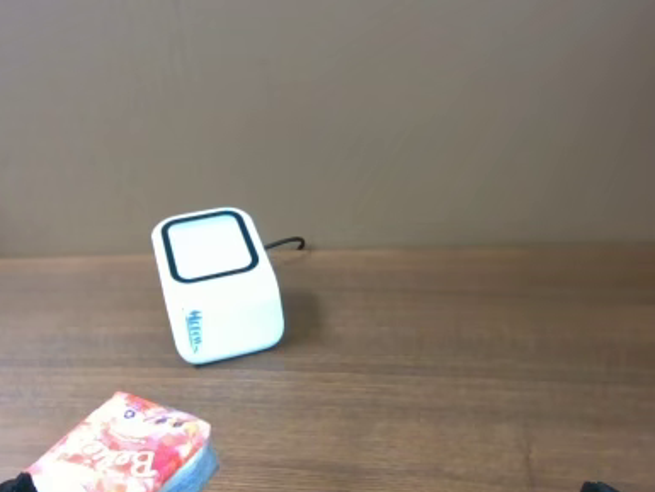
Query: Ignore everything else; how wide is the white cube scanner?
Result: From the image, the width of the white cube scanner is estimated at 87 millimetres.
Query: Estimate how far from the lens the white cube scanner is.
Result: Relative to the camera, the white cube scanner sits at a depth of 432 millimetres.
